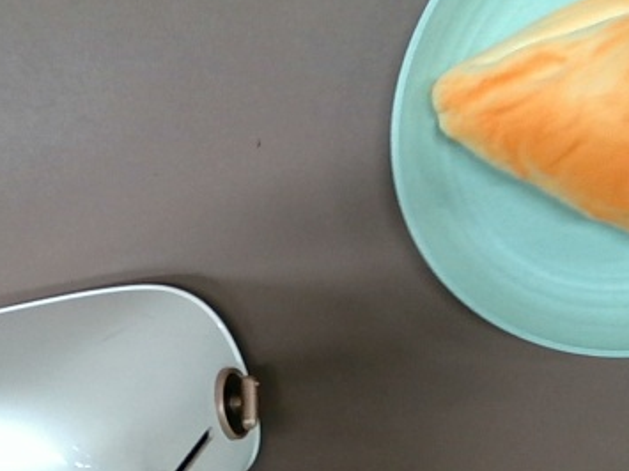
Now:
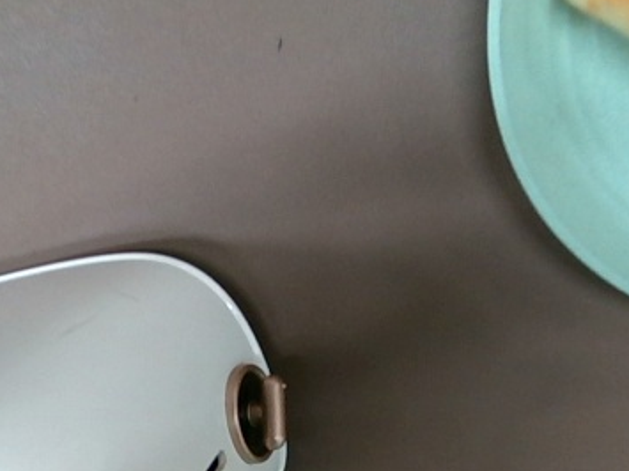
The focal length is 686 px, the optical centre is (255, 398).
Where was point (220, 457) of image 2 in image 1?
[210, 432]
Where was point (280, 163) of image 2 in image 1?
[258, 224]
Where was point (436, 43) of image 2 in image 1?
[364, 149]
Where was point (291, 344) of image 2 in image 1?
[264, 355]
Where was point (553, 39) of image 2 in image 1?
[437, 153]
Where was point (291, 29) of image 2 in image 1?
[267, 134]
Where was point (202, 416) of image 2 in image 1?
[197, 401]
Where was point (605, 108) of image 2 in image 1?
[474, 198]
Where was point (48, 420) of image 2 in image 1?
[96, 395]
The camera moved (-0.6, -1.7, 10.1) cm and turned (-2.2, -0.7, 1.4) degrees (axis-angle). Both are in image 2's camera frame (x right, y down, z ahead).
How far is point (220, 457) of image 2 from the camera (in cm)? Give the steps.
Match in image 1: (210, 432)
Lens distortion: small
Corrected for the turn = (210, 432) rotated by (2.2, 0.7, -1.4) degrees = (219, 407)
Shift in y = 407 − 457 = -50 px
Pixels from centre = 407 − 398 = 9 px
Depth = (focal length × move down − pixels from centre × move ahead) ÷ shift = (686 × (-1.7) − 9 × 10.1) ÷ (-50) = (-1166.2 − 90.9) ÷ (-50) = -1257.1 ÷ (-50) = 25.1 cm
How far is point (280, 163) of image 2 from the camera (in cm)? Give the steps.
Match in image 1: (258, 224)
Lens distortion: small
Corrected for the turn = (258, 224) rotated by (2.2, 0.7, -1.4) degrees = (262, 196)
Shift in y = 196 − 163 = 33 px
Pixels from centre = 196 − 398 = -202 px
Depth = (focal length × move down − pixels from centre × move ahead) ÷ shift = (686 × (-1.7) − (-202) × 10.1) ÷ 33 = (-1166.2 − (-2040.2)) ÷ 33 = 874 ÷ 33 = 26.5 cm
